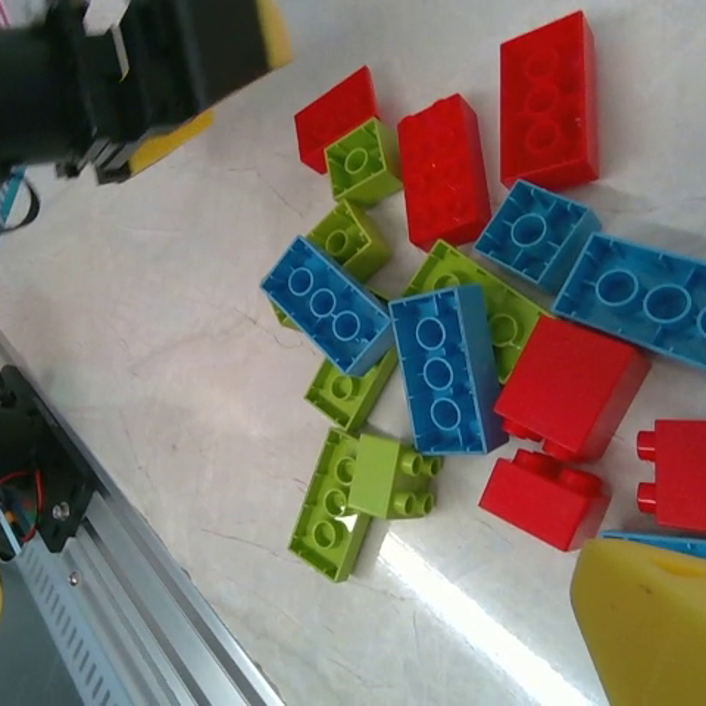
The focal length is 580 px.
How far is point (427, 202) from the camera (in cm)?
25.6
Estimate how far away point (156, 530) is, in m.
0.367
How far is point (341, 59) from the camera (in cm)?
33.4
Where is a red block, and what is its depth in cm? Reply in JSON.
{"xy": [547, 65], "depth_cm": 22.7}
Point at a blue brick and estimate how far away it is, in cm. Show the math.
Position in the image: (443, 331)
Endpoints: (435, 292), (463, 451)
Size in the image = √((463 - 435)² + (451 - 292)²) = 161 px
Actual size ≈ 6.2 cm
Distance = focal length · actual size / size in the image = 580 · 6.2 / 161 = 22.3 cm
